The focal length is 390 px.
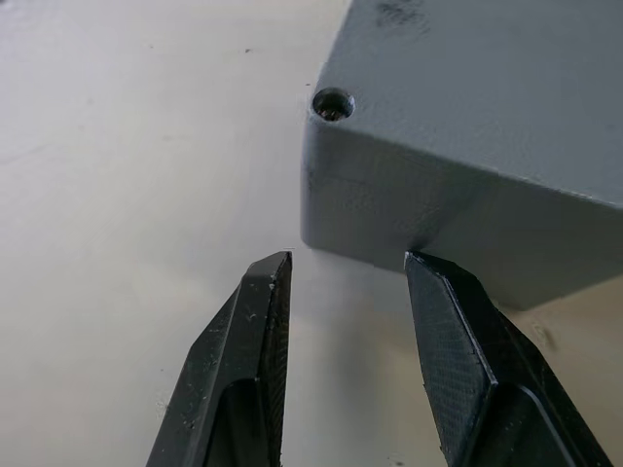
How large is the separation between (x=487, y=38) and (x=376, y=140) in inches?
1.60

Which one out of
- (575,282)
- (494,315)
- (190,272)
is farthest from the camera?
(190,272)

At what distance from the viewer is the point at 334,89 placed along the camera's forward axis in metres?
0.068

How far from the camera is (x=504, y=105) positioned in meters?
0.073

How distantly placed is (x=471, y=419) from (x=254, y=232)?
78mm

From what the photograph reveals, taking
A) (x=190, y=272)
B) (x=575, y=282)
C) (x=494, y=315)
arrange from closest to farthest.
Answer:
(x=494, y=315) < (x=575, y=282) < (x=190, y=272)

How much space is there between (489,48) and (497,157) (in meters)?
0.030

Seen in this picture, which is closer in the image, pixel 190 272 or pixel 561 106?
pixel 561 106

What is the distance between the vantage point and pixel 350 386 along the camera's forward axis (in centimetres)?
9.4

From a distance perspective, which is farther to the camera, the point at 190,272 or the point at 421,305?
the point at 190,272

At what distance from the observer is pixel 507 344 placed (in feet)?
0.202

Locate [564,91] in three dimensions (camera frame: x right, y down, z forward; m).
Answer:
(0.051, -0.028, 0.076)

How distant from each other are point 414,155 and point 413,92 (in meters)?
0.013

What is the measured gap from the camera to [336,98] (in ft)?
0.223

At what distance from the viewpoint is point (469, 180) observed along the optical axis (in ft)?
0.227

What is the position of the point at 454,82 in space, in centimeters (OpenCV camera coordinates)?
(2.8, -3.0, 7.5)

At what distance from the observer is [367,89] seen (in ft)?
0.229

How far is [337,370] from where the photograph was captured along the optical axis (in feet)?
0.320

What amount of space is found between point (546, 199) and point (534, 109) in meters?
0.019

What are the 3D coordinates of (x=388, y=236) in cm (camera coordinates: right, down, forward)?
(1.9, 0.1, 9.6)

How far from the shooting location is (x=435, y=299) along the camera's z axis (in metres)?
0.076

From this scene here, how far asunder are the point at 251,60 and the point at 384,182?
4.08 inches
